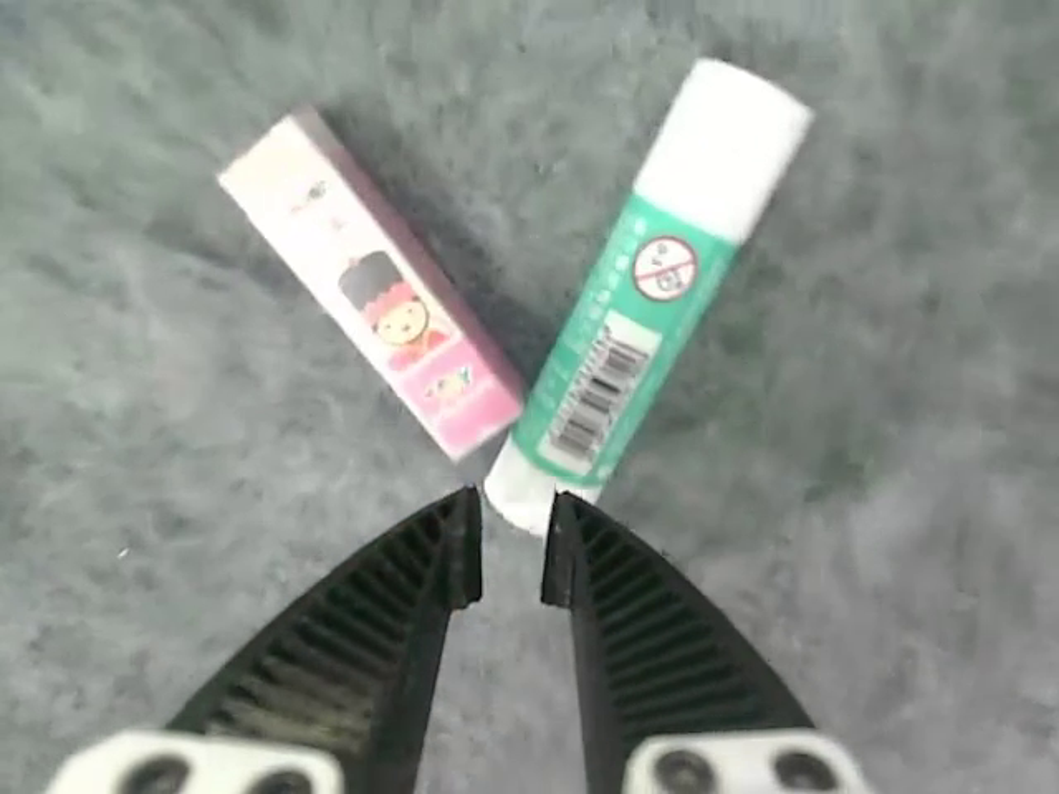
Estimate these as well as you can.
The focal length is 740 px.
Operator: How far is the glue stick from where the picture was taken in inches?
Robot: 4.7 inches
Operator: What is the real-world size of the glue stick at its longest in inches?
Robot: 3.2 inches
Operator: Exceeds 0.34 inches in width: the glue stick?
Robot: Yes
